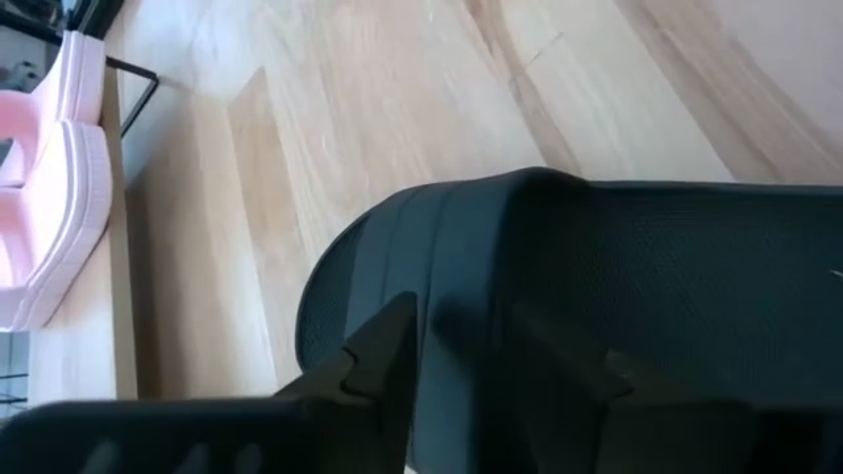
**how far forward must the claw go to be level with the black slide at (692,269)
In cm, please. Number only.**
1.0

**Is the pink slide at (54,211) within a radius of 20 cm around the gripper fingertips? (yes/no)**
No

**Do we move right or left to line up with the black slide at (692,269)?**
right

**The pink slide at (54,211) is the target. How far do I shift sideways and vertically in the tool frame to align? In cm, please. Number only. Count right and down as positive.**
[-27.8, 2.8]

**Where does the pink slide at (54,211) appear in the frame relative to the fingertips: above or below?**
Above

